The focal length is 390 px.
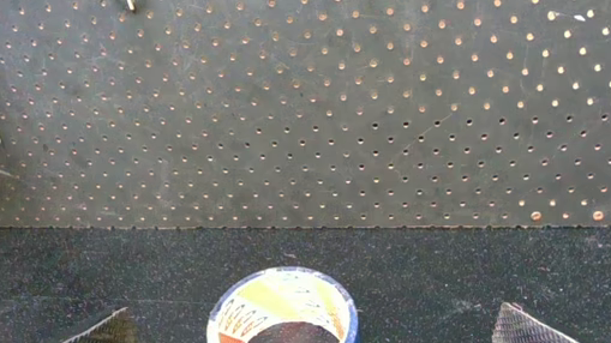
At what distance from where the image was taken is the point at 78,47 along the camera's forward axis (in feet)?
1.154

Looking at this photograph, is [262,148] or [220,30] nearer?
[220,30]

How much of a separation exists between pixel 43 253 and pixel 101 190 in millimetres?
86

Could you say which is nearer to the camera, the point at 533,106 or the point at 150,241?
the point at 533,106

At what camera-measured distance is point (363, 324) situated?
0.279 metres

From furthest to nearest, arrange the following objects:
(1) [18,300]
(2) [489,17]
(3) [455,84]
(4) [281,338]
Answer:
(1) [18,300] > (3) [455,84] > (2) [489,17] > (4) [281,338]

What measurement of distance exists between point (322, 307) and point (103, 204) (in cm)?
27.9

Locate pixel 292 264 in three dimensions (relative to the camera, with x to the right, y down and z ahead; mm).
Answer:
(-12, 83, 346)

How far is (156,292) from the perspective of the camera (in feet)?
1.095

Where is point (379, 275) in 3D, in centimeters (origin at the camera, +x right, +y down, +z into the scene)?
(6.2, 8.7, 32.2)

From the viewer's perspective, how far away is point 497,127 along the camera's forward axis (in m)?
0.326

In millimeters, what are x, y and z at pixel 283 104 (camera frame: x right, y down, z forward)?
(-18, -57, 345)

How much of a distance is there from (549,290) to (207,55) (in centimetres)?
33.0

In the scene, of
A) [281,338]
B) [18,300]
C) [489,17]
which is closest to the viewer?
[281,338]

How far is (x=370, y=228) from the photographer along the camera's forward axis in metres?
0.380

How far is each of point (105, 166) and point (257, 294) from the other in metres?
0.233

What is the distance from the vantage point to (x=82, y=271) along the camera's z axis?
370 mm

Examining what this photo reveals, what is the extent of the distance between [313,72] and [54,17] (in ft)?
0.742

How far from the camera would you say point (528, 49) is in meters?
0.300

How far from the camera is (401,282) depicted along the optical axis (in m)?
0.311

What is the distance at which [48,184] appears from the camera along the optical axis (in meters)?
0.420

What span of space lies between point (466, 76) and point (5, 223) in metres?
0.511

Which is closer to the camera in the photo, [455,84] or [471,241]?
[455,84]
